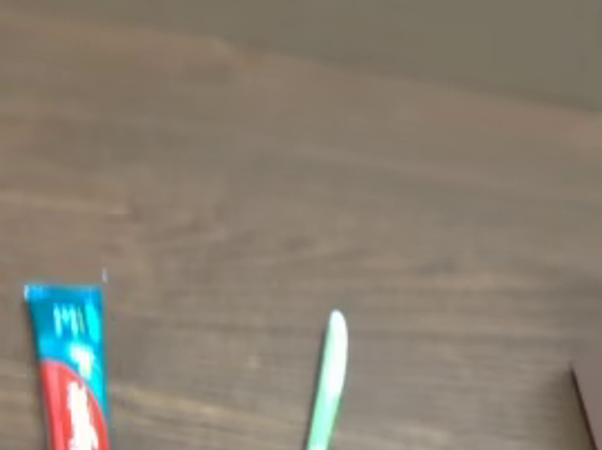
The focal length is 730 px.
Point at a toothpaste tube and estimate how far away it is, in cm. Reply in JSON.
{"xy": [65, 308], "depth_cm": 31.8}
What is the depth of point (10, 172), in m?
0.411
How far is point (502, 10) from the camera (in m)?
0.578
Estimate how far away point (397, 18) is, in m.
0.589
